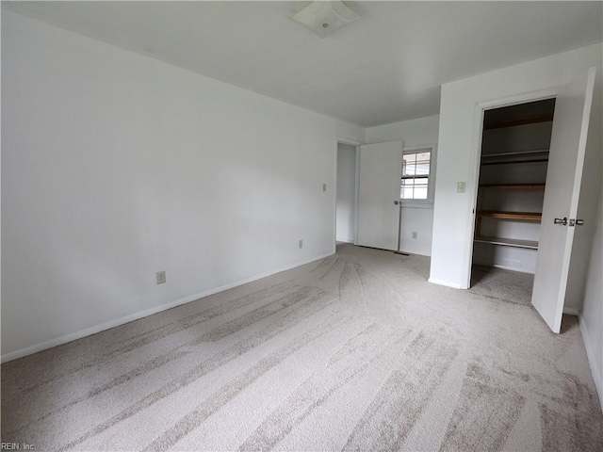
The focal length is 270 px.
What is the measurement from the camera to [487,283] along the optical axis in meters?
3.12

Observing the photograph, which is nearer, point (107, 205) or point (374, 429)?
point (374, 429)

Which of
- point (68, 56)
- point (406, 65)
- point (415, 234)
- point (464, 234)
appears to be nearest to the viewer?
point (68, 56)

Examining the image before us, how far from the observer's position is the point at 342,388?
4.99ft

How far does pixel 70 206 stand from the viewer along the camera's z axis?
1.93 metres

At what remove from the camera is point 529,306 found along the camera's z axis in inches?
99.2

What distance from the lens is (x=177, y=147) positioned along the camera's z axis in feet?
8.05

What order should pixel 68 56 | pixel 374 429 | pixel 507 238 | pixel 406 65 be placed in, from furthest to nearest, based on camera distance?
pixel 507 238 → pixel 406 65 → pixel 68 56 → pixel 374 429

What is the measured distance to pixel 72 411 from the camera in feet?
4.50

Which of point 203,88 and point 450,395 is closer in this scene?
point 450,395

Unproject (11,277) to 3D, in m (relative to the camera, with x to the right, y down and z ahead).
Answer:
(-1.91, 0.34, 1.75)

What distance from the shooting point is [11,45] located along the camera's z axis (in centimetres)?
166

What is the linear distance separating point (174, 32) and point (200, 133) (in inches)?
33.7

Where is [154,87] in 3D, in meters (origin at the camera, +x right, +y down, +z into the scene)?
(-1.26, -1.20, 2.29)

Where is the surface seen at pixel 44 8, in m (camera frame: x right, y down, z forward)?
(-1.58, -1.35, 1.63)

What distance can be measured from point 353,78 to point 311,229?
210cm

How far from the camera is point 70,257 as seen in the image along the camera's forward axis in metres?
1.96

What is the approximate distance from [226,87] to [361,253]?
3.23 meters

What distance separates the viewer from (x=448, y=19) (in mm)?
1762

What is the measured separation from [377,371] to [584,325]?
5.89 ft

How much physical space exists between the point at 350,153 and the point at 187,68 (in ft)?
12.7

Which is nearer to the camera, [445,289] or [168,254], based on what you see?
[168,254]

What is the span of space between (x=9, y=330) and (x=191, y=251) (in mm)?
1300
